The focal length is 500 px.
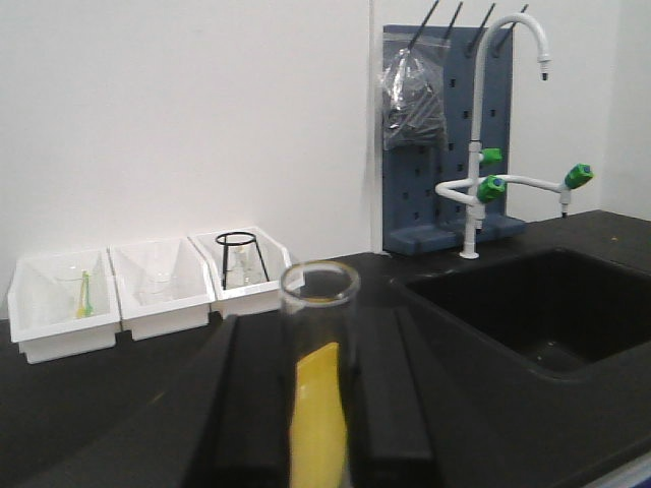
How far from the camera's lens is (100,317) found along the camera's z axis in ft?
2.674

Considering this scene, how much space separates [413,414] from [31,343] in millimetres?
854

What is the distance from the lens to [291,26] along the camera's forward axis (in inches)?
42.28

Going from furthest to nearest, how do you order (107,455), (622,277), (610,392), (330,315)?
(622,277)
(610,392)
(330,315)
(107,455)

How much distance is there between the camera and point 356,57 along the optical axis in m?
1.158

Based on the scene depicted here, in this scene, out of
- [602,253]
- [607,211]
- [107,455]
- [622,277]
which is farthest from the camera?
[607,211]

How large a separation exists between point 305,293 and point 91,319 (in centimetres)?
79.8

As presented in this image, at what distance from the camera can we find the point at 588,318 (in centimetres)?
123.7

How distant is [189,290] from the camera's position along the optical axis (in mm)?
990

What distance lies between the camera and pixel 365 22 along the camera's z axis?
114.9cm

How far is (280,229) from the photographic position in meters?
1.175

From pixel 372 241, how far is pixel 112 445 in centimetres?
123.5

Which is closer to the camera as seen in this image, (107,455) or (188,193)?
(107,455)

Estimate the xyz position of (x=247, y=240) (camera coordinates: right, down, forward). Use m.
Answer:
(-0.139, 0.036, 1.040)

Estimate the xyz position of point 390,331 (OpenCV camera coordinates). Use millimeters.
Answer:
(16, 23, 105)

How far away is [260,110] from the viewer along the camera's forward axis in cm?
108.6

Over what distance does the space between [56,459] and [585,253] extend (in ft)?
3.880

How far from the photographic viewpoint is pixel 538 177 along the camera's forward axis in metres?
1.502

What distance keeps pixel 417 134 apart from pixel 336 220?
0.280 meters

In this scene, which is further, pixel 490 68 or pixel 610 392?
pixel 490 68

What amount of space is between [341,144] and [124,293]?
598mm

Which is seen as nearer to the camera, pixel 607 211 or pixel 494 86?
pixel 494 86

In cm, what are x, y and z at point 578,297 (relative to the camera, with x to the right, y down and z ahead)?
(65.4, 18.4, 125.7)
